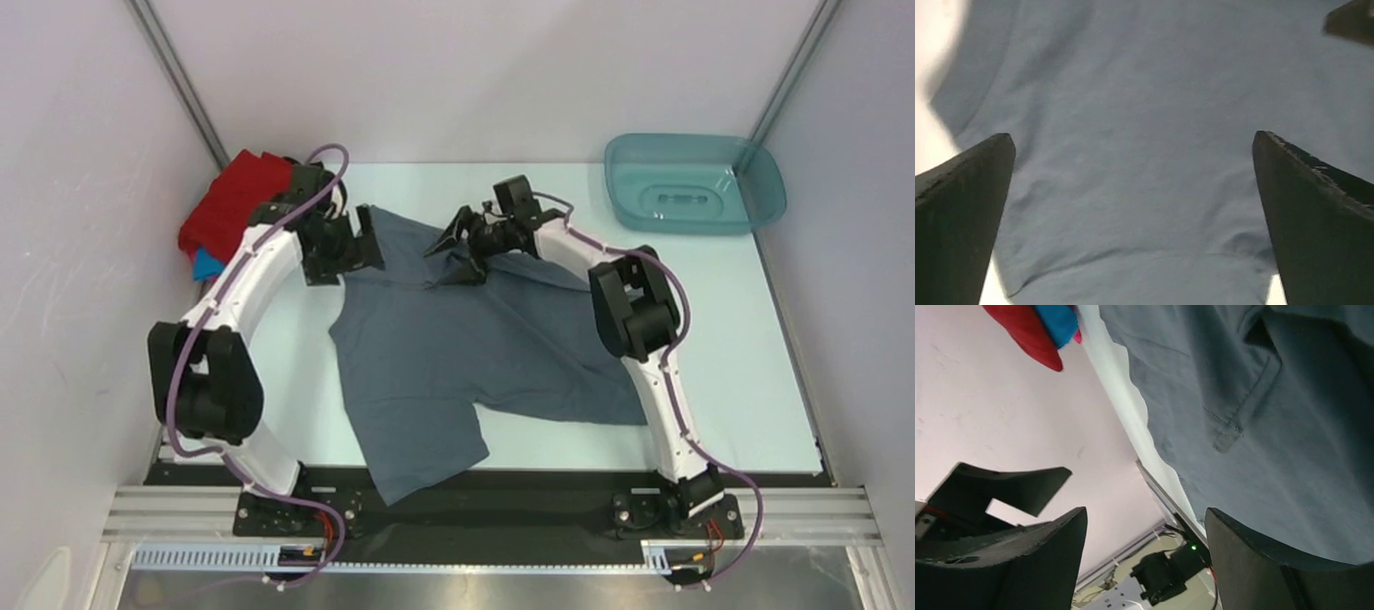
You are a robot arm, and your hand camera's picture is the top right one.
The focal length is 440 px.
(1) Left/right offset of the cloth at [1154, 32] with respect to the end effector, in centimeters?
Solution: Right: 1.4 cm.
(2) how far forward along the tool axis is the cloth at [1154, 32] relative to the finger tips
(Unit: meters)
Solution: 0.123 m.
